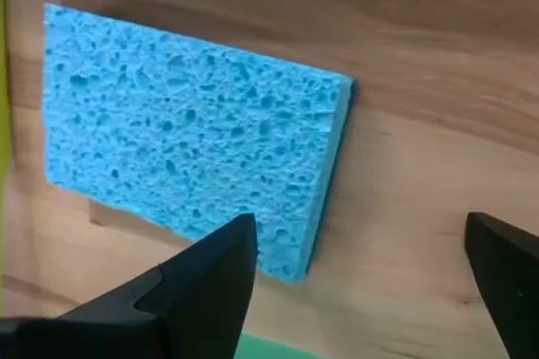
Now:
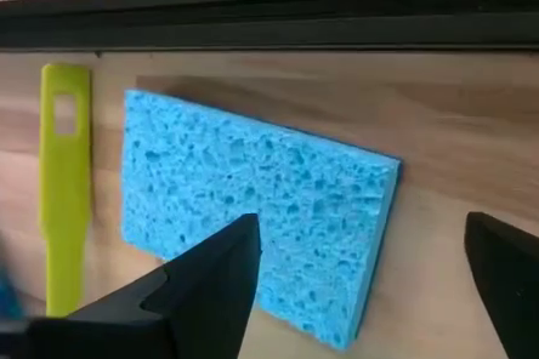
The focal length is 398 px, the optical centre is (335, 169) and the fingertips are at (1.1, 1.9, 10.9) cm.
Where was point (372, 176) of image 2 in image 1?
[323, 89]
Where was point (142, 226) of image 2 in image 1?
[69, 163]
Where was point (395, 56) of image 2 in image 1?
out of view
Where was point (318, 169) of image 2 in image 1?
[265, 84]
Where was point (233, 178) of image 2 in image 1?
[171, 101]
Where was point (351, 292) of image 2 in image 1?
[301, 220]
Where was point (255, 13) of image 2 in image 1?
out of view
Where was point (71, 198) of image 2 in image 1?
out of view
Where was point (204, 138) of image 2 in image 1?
[138, 57]
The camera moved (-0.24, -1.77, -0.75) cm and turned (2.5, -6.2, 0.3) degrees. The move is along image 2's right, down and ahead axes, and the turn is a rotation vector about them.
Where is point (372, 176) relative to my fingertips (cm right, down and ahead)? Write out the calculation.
In image 1: (323, 89)
Lens distortion: small
Without the rotation = (323, 89) rotated by (-2.5, 6.2, -0.3) degrees = (366, 107)
Shift in y = 107 - 176 = -69 px
Pixels from centre = 107 - 169 = -62 px
Depth = (focal length · move down - pixels from centre · move ahead) / shift = (398 · (-1.77) - (-62) · (-0.75)) / (-69) = (-704.46 - 46.5) / (-69) = -750.96 / (-69) = 10.9 cm
Right of the camera = (x - centre x) · depth / focal length = (372 - 335) · 10.9 / 398 = 1.0 cm
Down from the camera = (y - centre y) · depth / focal length = (176 - 169) · 10.9 / 398 = 0.2 cm
From the fingertips = (right, down, depth) - fingertips = (1.0, 0.2, 10.9) - (1.1, 1.9, 10.9) = (-0.1, -1.7, 0.0) cm
Between the fingers? maybe
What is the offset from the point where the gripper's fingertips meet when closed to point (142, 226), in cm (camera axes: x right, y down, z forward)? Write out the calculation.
In image 1: (69, 163)
Lens distortion: small
Without the rotation = (69, 163) rotated by (-2.5, 6.2, -0.3) degrees = (127, 181)
Shift in y = 181 - 226 = -45 px
Pixels from centre = 181 - 169 = 12 px
Depth = (focal length · move down - pixels from centre · move ahead) / shift = (398 · (-1.77) - 12 · (-0.75)) / (-45) = (-704.46 - (-9)) / (-45) = -695.46 / (-45) = 15.5 cm
Right of the camera = (x - centre x) · depth / focal length = (142 - 335) · 15.5 / 398 = -7.5 cm
Down from the camera = (y - centre y) · depth / focal length = (226 - 169) · 15.5 / 398 = 2.2 cm
From the fingertips = (right, down, depth) - fingertips = (-7.5, 2.2, 15.5) - (1.1, 1.9, 10.9) = (-8.6, 0.3, 4.6) cm
Between the fingers? no
